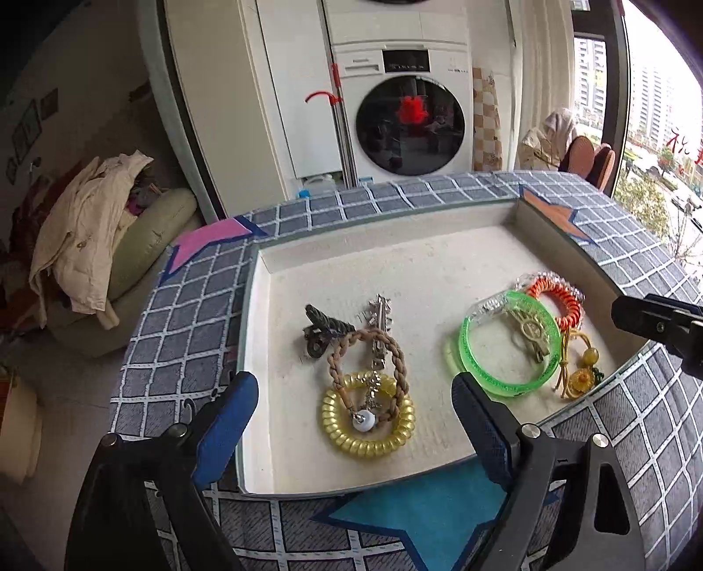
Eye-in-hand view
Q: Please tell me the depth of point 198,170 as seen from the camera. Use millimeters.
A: 805 millimeters.
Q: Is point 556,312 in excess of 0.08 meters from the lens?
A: Yes.
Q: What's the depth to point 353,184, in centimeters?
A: 113.9 centimeters.
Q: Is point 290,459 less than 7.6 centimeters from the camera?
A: No.
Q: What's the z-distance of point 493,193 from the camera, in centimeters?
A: 33.2 centimeters.
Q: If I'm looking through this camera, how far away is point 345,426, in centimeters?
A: 14.8 centimeters.
